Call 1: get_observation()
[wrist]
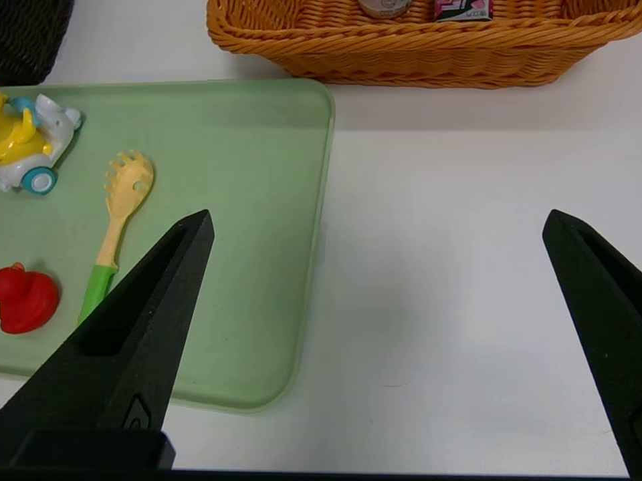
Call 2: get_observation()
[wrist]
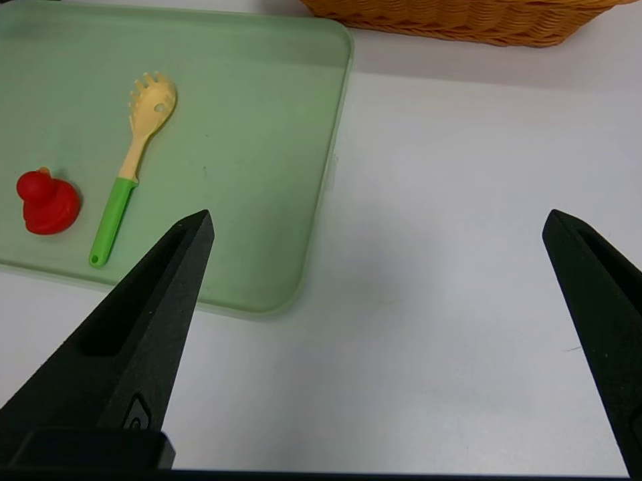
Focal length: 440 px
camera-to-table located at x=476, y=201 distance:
33.6 centimetres
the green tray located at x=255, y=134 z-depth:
38.1 centimetres
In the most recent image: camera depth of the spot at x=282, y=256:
34.2 centimetres
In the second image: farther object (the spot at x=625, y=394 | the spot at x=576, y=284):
the spot at x=576, y=284
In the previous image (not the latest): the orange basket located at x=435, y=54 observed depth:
30.6 centimetres
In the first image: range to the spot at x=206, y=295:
33.3 centimetres
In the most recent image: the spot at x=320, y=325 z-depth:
32.1 centimetres
